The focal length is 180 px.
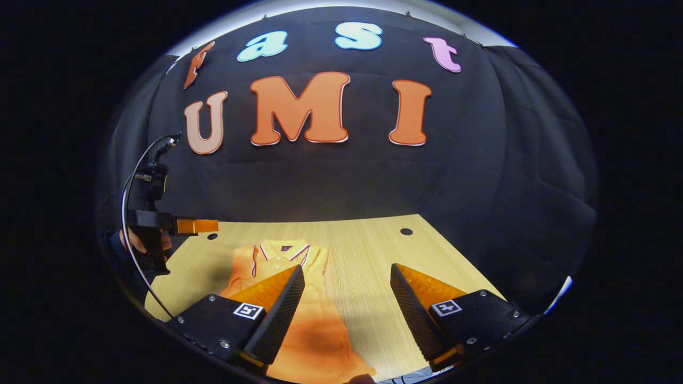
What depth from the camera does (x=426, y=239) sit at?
0.59 metres

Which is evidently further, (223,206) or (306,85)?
(223,206)

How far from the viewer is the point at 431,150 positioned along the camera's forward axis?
608 millimetres

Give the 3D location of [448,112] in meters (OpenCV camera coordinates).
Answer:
(0.434, -0.391, 0.524)

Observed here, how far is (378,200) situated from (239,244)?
1.966 ft

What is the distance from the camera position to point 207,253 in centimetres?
45.8

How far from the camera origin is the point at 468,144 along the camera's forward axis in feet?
1.94

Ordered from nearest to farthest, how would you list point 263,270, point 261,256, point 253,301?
point 253,301 → point 263,270 → point 261,256

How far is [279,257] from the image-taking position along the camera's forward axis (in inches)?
19.28

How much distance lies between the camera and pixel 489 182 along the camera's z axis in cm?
67.9

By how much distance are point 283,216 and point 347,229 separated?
11.24 inches

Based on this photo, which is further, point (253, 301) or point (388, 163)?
point (388, 163)

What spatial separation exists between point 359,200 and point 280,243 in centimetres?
36.9

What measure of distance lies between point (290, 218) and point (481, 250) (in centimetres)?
110.1

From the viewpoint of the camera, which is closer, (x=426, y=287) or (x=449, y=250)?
(x=426, y=287)

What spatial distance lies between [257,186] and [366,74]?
642mm

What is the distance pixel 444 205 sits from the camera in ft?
2.38

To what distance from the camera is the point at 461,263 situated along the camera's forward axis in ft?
1.40

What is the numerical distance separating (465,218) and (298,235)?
2.797 ft

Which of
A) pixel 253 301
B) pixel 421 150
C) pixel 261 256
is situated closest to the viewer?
pixel 253 301

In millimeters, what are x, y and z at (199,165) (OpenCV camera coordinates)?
(-644, -159, 555)

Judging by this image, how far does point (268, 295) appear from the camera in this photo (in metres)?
0.09

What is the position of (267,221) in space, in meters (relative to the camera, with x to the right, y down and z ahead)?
(-0.346, 0.129, 0.721)
